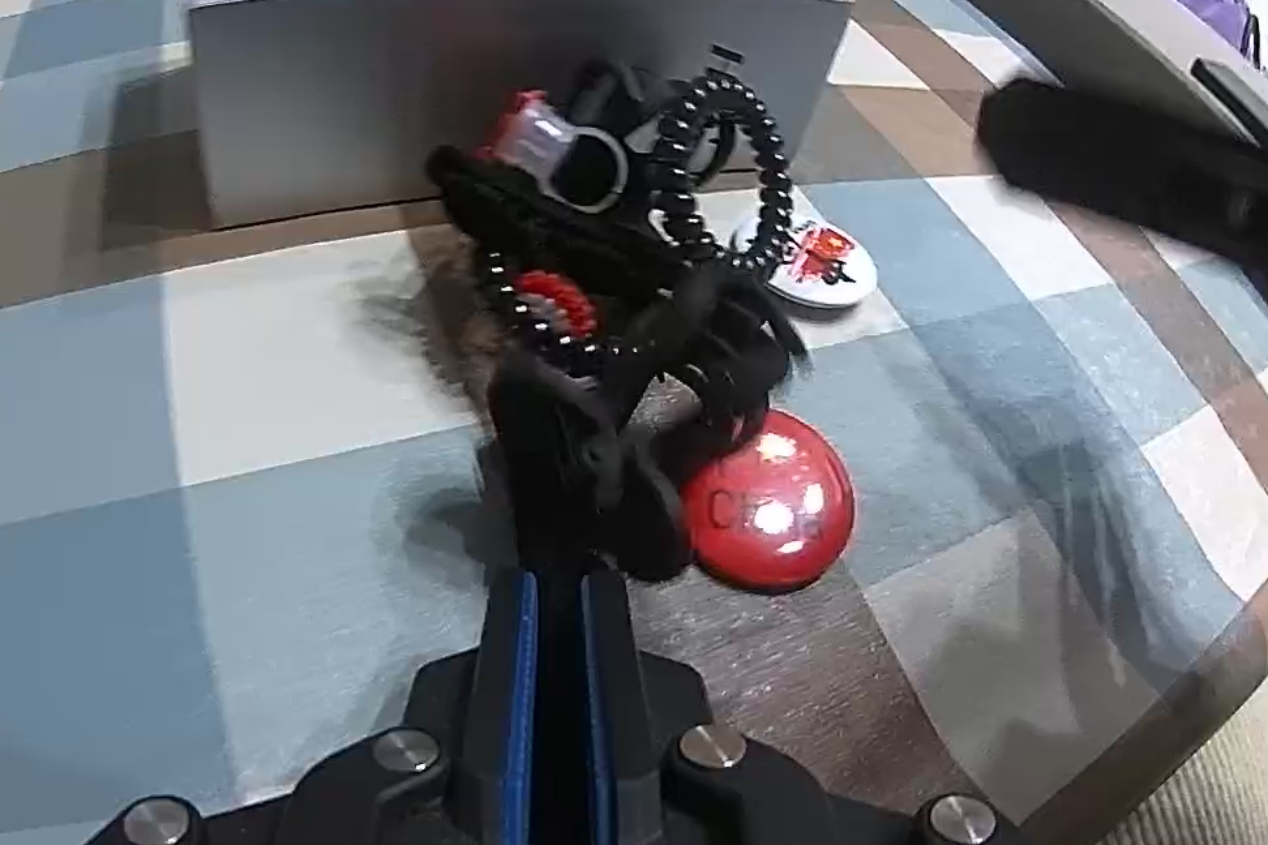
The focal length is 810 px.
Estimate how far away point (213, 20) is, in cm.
14.8
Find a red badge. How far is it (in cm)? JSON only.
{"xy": [767, 515], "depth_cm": 15.8}
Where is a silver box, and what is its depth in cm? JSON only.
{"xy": [369, 20], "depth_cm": 16.4}
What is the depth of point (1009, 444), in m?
0.193
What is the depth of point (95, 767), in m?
0.112
